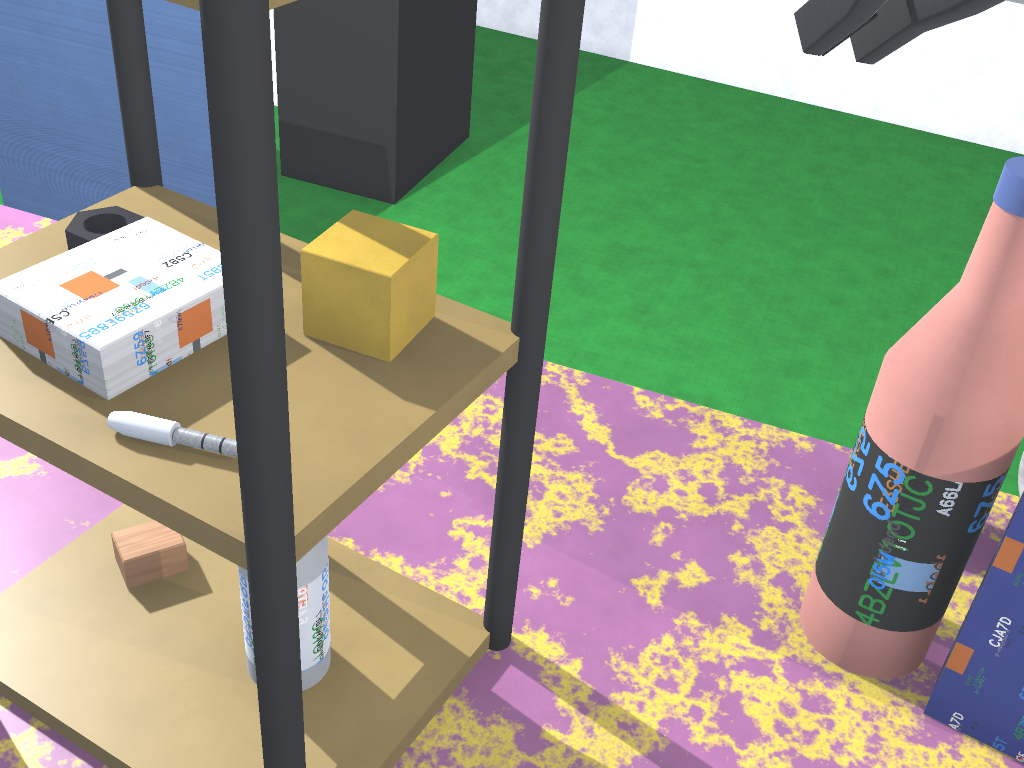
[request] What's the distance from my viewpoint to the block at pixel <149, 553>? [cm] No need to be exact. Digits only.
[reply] 63
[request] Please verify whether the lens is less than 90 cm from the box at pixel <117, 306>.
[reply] Yep.
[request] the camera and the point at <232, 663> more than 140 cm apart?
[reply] Nope.
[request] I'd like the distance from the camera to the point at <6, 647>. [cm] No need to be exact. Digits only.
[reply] 60
